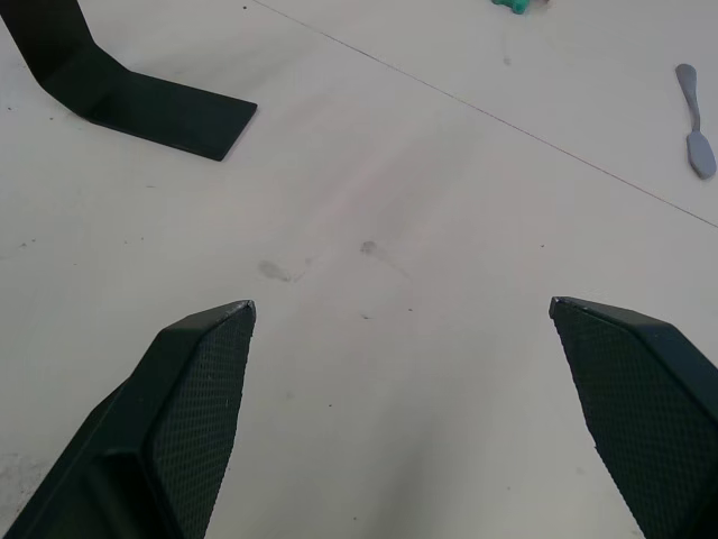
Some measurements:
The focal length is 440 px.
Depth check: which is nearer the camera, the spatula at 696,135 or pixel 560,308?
pixel 560,308
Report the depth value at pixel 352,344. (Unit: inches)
about 7.9 in
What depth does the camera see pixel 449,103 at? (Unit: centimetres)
about 31.8 cm
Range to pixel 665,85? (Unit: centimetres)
about 36.0 cm
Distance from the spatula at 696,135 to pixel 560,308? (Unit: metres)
about 0.323 m
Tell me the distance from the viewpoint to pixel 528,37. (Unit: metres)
about 0.383 m
